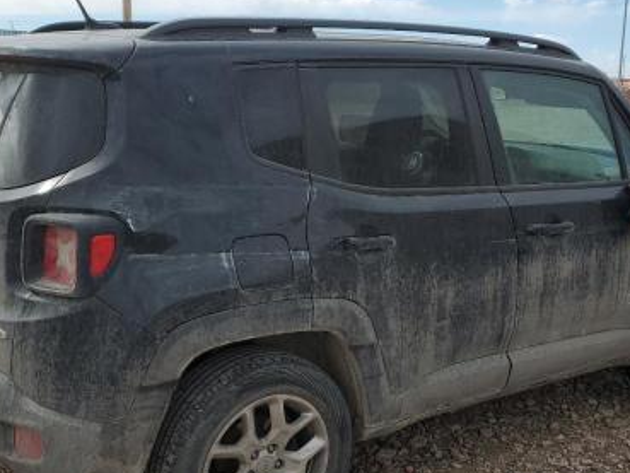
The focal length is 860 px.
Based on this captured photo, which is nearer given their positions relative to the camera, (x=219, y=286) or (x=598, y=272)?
(x=219, y=286)

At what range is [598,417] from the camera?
14.4 feet

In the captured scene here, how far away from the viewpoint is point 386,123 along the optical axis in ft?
10.7

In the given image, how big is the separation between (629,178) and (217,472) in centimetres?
237

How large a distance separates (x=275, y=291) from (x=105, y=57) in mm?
921

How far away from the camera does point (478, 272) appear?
341 centimetres

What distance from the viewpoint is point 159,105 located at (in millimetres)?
2772

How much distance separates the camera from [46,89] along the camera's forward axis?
2.79 m

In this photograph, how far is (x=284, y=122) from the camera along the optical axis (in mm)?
3006

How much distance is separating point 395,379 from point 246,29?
4.56ft

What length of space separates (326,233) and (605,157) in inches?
66.9

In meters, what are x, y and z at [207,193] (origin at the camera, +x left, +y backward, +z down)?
(0.34, -2.78, -0.14)

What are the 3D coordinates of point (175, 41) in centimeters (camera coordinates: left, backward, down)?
(46, -289, -64)

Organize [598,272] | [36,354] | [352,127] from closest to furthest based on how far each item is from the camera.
[36,354], [352,127], [598,272]

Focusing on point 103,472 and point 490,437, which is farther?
point 490,437

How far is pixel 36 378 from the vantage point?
8.60 ft

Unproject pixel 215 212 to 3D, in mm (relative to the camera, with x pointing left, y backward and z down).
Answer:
(317, -2770, -76)

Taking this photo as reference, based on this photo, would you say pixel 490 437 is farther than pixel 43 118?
Yes

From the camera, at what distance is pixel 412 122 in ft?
11.0

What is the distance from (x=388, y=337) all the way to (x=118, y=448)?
1059mm

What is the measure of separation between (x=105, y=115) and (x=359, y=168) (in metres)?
0.94

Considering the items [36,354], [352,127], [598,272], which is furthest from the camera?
[598,272]

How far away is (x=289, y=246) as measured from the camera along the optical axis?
2.90m
